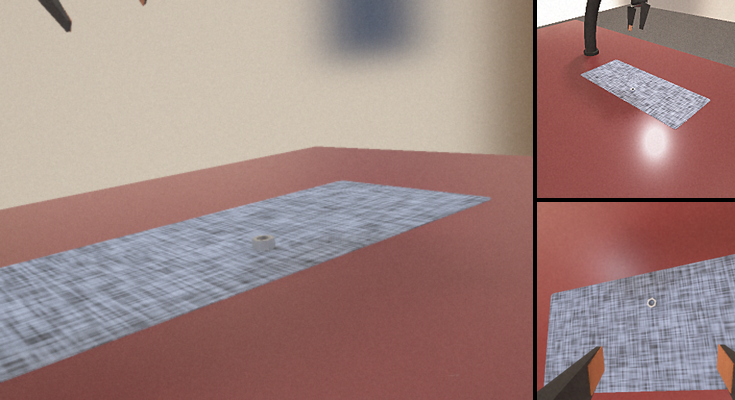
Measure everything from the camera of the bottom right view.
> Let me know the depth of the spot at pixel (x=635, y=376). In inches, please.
14.1 in
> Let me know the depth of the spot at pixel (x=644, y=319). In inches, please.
14.9 in
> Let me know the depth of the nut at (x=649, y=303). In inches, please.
14.8 in
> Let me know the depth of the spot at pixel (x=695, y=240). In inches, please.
14.6 in
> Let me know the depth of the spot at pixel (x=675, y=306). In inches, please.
14.0 in
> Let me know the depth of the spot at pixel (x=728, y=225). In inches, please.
13.7 in
